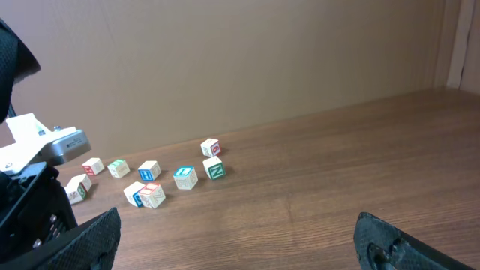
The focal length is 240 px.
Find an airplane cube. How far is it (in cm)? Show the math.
Location: (185, 178)
Edge pixels: (182, 167), (189, 189)
Apparent size = sqrt((189 - 182)^2 + (189 - 167)^2) = 23 px
True size: about 4.1 cm
Distance from the camera = focal length * true size / apparent size = 240 * 4.1 / 23 = 42.8 cm
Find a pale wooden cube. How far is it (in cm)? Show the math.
Location: (151, 193)
Edge pixels: (146, 184), (157, 206)
Apparent size = sqrt((157 - 146)^2 + (206 - 184)^2) = 25 px
True size: about 4.4 cm
Distance from the camera = focal length * true size / apparent size = 240 * 4.4 / 25 = 42.2 cm
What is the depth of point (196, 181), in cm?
45.6
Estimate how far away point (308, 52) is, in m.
0.575
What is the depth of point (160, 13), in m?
0.527
